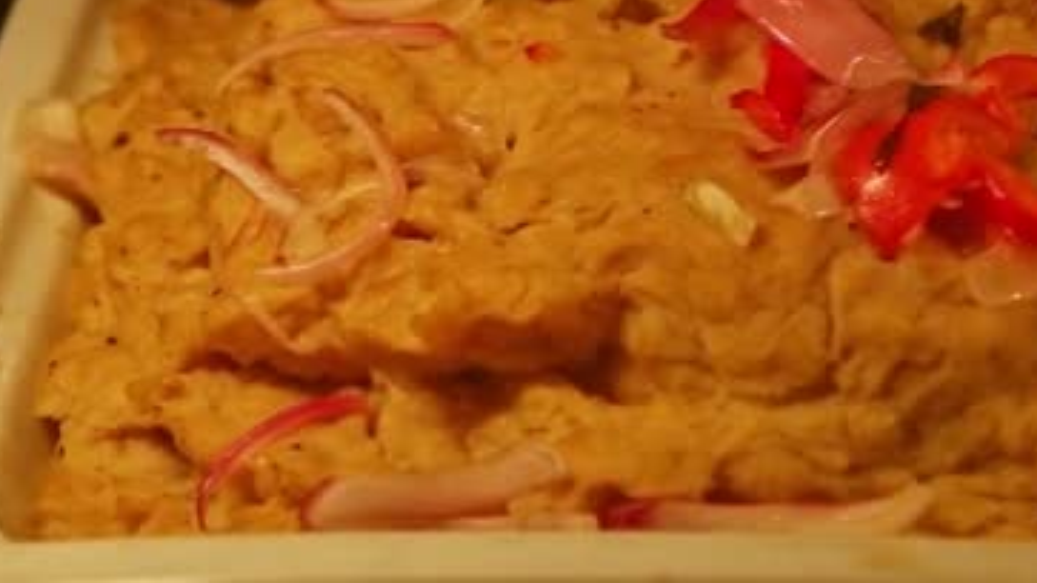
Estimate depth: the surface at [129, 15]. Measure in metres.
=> 0.679
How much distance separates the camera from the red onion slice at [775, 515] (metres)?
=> 0.567
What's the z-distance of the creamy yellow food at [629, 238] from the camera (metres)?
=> 0.581
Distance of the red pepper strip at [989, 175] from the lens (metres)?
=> 0.588
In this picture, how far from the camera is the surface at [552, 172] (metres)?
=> 0.599
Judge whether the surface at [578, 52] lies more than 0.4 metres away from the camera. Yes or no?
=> Yes
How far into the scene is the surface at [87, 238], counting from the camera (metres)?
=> 0.628
